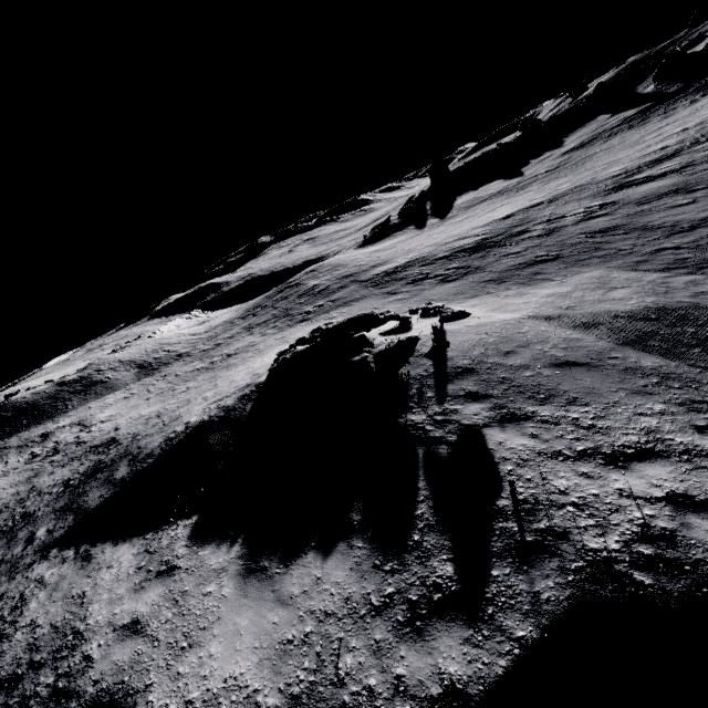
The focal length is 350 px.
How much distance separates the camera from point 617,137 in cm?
3109

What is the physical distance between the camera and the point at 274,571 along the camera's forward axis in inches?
247

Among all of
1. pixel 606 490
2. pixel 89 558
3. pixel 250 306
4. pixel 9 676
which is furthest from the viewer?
pixel 250 306

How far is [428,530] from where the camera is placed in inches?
225

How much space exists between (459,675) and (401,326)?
1035cm

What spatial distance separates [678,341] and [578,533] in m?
6.31

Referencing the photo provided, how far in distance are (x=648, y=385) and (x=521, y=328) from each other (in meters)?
3.57

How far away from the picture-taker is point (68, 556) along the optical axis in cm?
943

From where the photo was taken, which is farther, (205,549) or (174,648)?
(205,549)

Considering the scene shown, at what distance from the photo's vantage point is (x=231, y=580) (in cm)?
649

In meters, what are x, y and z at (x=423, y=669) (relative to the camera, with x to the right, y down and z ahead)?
(0.82, 3.77, 4.22)

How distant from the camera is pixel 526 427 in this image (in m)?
7.21

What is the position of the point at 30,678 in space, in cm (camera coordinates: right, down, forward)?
(-570, 572, 624)

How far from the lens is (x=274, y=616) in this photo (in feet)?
18.2

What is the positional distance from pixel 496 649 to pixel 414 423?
4426mm

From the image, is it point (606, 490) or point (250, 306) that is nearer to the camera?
point (606, 490)

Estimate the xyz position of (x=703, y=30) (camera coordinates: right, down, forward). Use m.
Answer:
(41.41, -38.39, 42.00)

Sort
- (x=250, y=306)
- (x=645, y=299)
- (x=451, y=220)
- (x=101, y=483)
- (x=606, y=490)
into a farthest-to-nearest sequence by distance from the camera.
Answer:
(x=250, y=306)
(x=451, y=220)
(x=101, y=483)
(x=645, y=299)
(x=606, y=490)

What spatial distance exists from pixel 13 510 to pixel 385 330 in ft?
56.8

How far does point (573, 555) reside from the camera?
4637 mm

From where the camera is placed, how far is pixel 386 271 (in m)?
23.2

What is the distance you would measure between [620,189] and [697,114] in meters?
14.7
